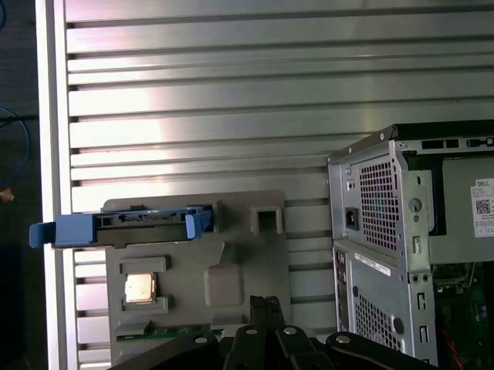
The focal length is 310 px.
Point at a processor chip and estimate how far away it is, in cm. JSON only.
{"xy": [140, 284], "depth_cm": 35.3}
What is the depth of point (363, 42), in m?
0.383
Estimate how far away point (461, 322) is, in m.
0.357
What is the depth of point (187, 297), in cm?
36.3
